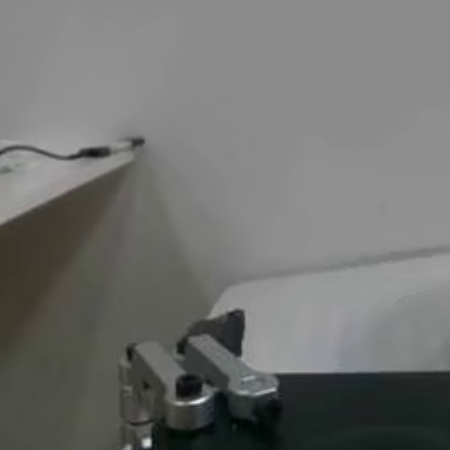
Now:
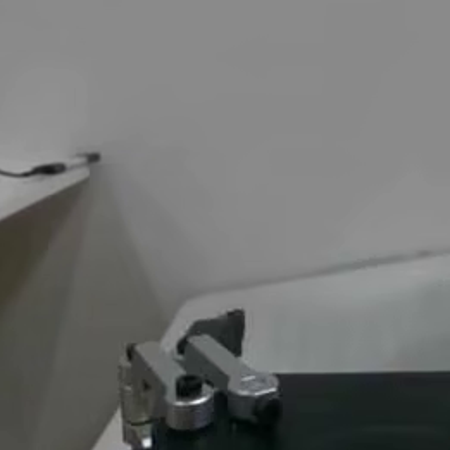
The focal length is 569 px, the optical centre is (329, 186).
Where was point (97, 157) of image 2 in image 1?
[141, 141]
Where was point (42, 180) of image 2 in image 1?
[87, 163]
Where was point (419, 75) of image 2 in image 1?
out of view
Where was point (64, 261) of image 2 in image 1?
[108, 243]
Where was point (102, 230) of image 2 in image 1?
[145, 214]
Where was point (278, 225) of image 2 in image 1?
[320, 212]
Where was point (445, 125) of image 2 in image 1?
out of view
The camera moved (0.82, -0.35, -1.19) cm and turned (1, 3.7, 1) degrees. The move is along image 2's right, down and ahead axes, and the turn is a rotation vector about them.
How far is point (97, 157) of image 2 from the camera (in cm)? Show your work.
Match in image 1: (141, 141)
Lens distortion: small
Without the rotation = (141, 141) rotated by (-1, -3.7, -1) degrees = (99, 154)
Parallax in y = 154 - 157 = -3 px, too small to triangulate
Depth: about 74.6 cm
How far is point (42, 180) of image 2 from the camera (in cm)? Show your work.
Match in image 1: (87, 163)
Lens distortion: small
Without the rotation = (87, 163) rotated by (-1, -3.7, -1) degrees = (42, 177)
Parallax in y = 177 - 180 = -3 px, too small to triangulate
Depth: about 66.2 cm
